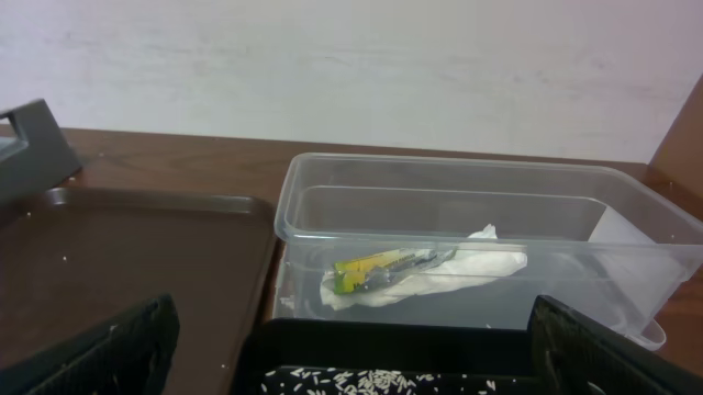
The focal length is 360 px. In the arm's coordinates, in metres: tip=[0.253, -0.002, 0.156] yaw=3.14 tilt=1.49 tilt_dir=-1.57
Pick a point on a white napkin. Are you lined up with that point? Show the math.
White napkin: at (475, 268)
Going straight down, the gripper lands: below the image
Gap right in the image ≈ 0.091 m
Gap up in the image ≈ 0.130 m
Image right, in the arm's axes = (cos(yaw), sin(yaw)) = (cos(3.14), sin(3.14)) = (-1.000, 0.002)
Image up, in the arm's axes = (-sin(yaw), cos(yaw)) = (-0.002, -1.000)
Move = gap right * image right + gap up * image up = 0.091 * (-1.000, 0.002) + 0.130 * (-0.002, -1.000) = (-0.091, -0.130) m
Goal = tip + move = (0.253, -0.002) + (-0.091, -0.130) = (0.162, -0.132) m
Distance to move = sqrt((-0.091)^2 + (-0.130)^2) = 0.159 m
Lined up (within 0.02 m)? 0.159 >= 0.02, so no
